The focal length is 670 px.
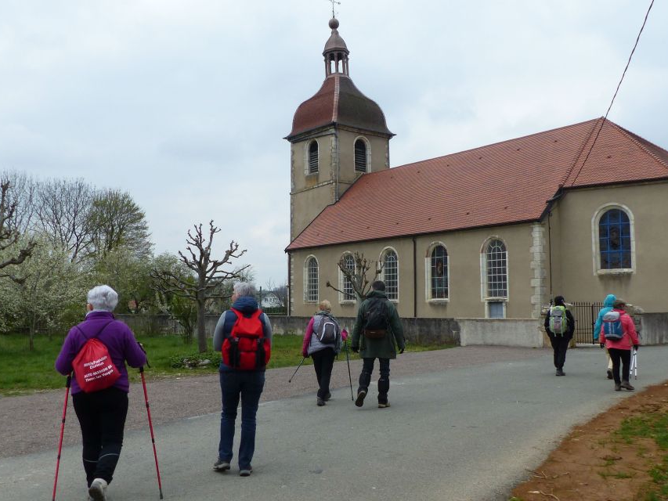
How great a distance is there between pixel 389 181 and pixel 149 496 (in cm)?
3290

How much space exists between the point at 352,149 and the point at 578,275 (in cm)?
1769

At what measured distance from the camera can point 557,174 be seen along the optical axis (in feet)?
90.7

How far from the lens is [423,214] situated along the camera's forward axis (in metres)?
31.7

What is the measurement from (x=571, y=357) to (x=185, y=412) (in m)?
10.9

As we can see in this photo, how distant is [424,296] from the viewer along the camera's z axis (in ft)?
99.6

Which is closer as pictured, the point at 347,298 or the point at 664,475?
the point at 664,475

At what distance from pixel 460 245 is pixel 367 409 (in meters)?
20.2

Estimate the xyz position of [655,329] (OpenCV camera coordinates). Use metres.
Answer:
(10.09, 2.47, 20.91)

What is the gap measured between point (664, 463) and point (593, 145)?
78.3 ft

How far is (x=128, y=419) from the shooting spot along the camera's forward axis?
29.3 ft

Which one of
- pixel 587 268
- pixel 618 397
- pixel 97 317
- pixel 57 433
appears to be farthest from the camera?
pixel 587 268

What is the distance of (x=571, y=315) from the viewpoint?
508 inches

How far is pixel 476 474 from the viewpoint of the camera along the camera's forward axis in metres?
5.79

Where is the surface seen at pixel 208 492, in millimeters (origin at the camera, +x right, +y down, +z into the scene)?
(-994, 1925, 5378)

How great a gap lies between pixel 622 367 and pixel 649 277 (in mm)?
15752

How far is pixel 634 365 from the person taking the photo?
12.2 metres

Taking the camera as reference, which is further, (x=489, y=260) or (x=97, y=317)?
(x=489, y=260)

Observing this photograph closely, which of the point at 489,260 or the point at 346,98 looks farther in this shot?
the point at 346,98

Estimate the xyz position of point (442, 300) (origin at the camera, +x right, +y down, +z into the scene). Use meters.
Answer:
(4.80, 2.19, 29.62)

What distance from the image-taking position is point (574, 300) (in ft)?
86.4

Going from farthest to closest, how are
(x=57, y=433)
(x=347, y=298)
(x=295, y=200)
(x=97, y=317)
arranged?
(x=295, y=200)
(x=347, y=298)
(x=57, y=433)
(x=97, y=317)

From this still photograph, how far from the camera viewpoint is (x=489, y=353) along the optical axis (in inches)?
725
